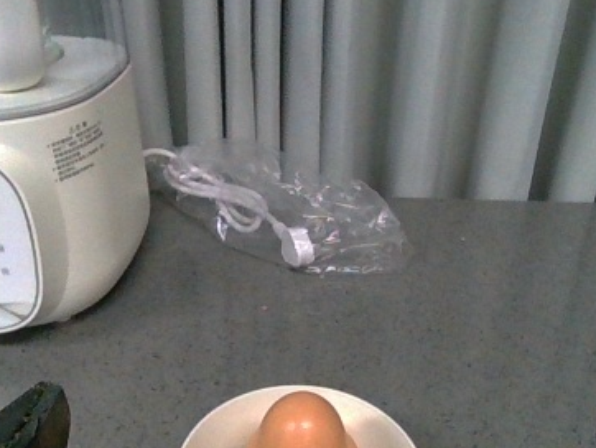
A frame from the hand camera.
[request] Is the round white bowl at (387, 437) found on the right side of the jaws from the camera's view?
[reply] yes
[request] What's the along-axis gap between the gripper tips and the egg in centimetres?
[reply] around 13.5 centimetres
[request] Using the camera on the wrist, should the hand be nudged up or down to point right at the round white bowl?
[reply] down
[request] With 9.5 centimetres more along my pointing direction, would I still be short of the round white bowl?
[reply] yes
